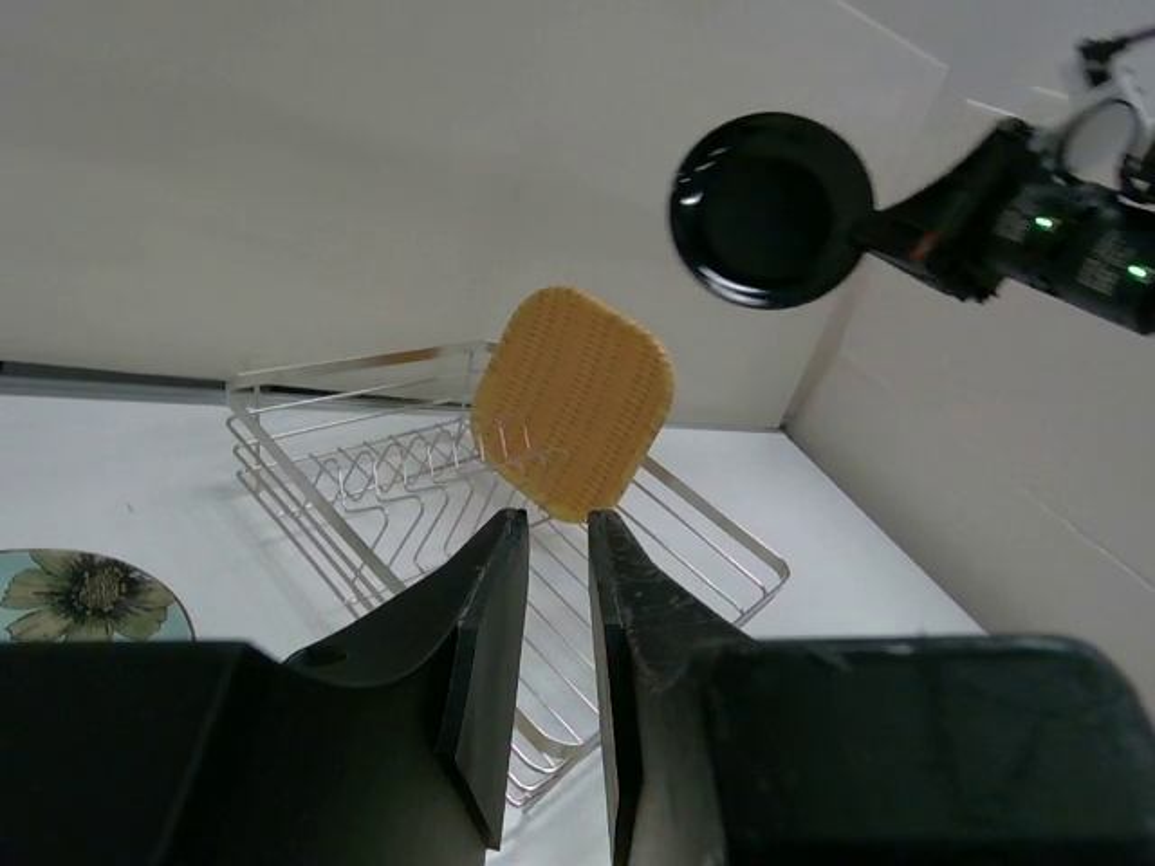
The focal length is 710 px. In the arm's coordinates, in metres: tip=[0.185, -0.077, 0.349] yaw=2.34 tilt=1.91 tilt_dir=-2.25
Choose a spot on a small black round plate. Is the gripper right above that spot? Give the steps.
Small black round plate: pixel (771, 190)
Where the gripper would land: below the picture
Gap right in the picture ≈ 0.142 m
Gap up in the picture ≈ 0.417 m
Picture right, in the arm's axes = (cos(yaw), sin(yaw)) = (cos(2.34), sin(2.34)) = (-0.696, 0.718)
Picture up, in the arm's axes = (-sin(yaw), cos(yaw)) = (-0.718, -0.696)
Move = gap right × picture right + gap up × picture up = 0.142 × (-0.696, 0.718) + 0.417 × (-0.718, -0.696) = (-0.398, -0.188) m
Target = tip + move = (0.185, -0.077) + (-0.398, -0.188) = (-0.213, -0.265) m
Distance to move = √((-0.398)² + (-0.188)²) = 0.440 m
Lined up (within 0.02 m)? 0.440 ≥ 0.02, so no
